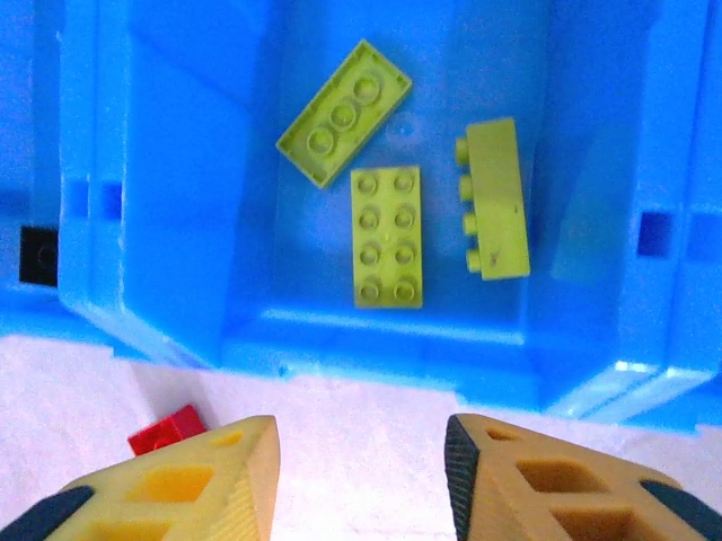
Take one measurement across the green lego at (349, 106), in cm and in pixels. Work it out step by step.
Physical span ≈ 6.5 cm
Edges: (298, 166), (388, 61)
Apparent span = √((388 − 298)² + (166 − 61)²) = 138 px
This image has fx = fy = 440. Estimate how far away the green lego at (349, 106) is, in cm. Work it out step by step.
Distance = focal length × physical span / apparent span = 440 × 6.5 / 138 = 20.7 cm
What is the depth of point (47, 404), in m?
0.272
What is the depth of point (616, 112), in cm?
11.4
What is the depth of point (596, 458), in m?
0.069
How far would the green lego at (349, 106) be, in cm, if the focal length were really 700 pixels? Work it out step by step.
Distance = focal length × physical span / apparent span = 700 × 6.5 / 138 = 33.0 cm
